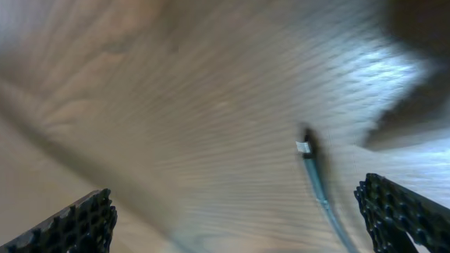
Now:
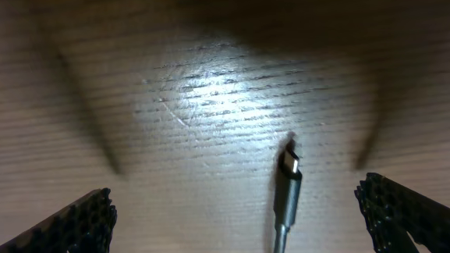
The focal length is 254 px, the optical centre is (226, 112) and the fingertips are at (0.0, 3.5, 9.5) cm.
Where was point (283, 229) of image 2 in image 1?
[319, 202]
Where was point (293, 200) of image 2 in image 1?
[317, 178]
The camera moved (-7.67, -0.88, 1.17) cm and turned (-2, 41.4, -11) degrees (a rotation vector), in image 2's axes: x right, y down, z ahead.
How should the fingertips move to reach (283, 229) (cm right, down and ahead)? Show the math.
Match in image 1: (319, 202)
Lens distortion: small
Without the rotation = (319, 202) rotated by (2, -41.4, 11) degrees = (109, 192)
Shift in x = 109 − 283 = -174 px
Pixels from centre = 109 − 226 = -117 px
Depth = (focal length × move right − pixels from centre × move ahead) / shift = (254 × (-7.67) − (-117) × 1.17) / (-174) = (-1948.18 − (-136.89)) / (-174) = -1811.29 / (-174) = 10.4 cm
Right of the camera = (x − centre x) × depth / focal length = (283 − 226) × 10.4 / 254 = 2.3 cm
Down from the camera = (y − centre y) × depth / focal length = (229 − 112) × 10.4 / 254 = 4.8 cm
Offset = (right, down, depth) − fingertips = (2.3, 4.8, 10.4) − (0.0, 3.5, 9.5) = (2.3, 1.3, 0.9) cm
Is that point where the fingertips would close? maybe
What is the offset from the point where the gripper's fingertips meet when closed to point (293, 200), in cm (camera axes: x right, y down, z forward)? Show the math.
Match in image 1: (317, 178)
Lens distortion: small
Without the rotation = (317, 178) rotated by (2, -41.4, 11) degrees = (112, 168)
Shift in x = 112 − 293 = -181 px
Pixels from centre = 112 − 226 = -114 px
Depth = (focal length × move right − pixels from centre × move ahead) / shift = (254 × (-7.67) − (-114) × 1.17) / (-181) = (-1948.18 − (-133.38)) / (-181) = -1814.8 / (-181) = 10.0 cm
Right of the camera = (x − centre x) × depth / focal length = (293 − 226) × 10.0 / 254 = 2.6 cm
Down from the camera = (y − centre y) × depth / focal length = (200 − 112) × 10.0 / 254 = 3.5 cm
Offset = (right, down, depth) − fingertips = (2.6, 3.5, 10.0) − (0.0, 3.5, 9.5) = (2.6, 0.0, 0.5) cm
Is that point where the fingertips would close? maybe
